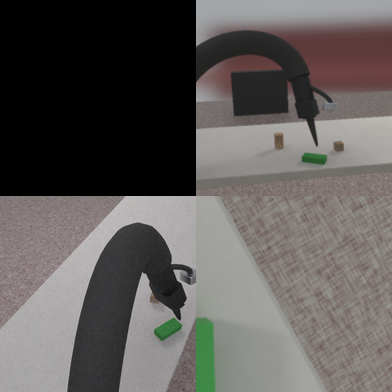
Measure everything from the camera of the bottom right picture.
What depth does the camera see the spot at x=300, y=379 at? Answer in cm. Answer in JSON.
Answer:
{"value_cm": 17.8}
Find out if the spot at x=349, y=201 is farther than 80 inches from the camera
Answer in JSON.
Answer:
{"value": false}
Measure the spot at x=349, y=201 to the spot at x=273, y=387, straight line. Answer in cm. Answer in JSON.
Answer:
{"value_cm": 82.0}
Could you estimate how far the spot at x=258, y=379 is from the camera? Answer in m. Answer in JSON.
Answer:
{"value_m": 0.174}
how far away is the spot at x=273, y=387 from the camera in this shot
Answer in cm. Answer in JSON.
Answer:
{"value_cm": 17.6}
